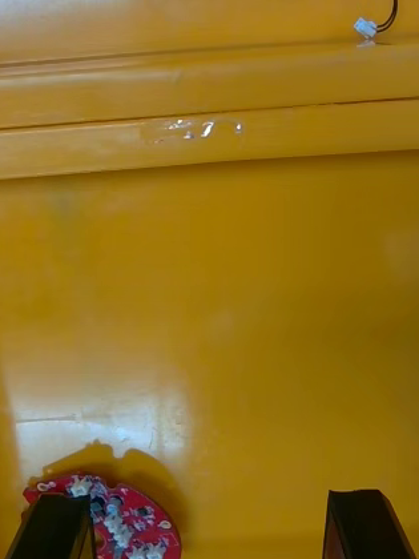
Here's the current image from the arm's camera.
<question>Figure out the depth difference between the surface at 164,375 and the closer surface at 32,116</question>
<answer>Looks like 11.1 cm.</answer>
<question>What's the distance to the circuit board near 108,523 from the camera position?</question>
<answer>Approximately 28.8 cm.</answer>
<question>Camera distance of the surface at 29,372?</question>
<answer>26.7 cm or so.</answer>
<question>The surface at 213,389 closer than 10 cm to the lens?</question>
<answer>No.</answer>
<question>The surface at 1,340 or the surface at 250,507: which one is farther away from the camera?</question>
<answer>The surface at 250,507, by depth.</answer>
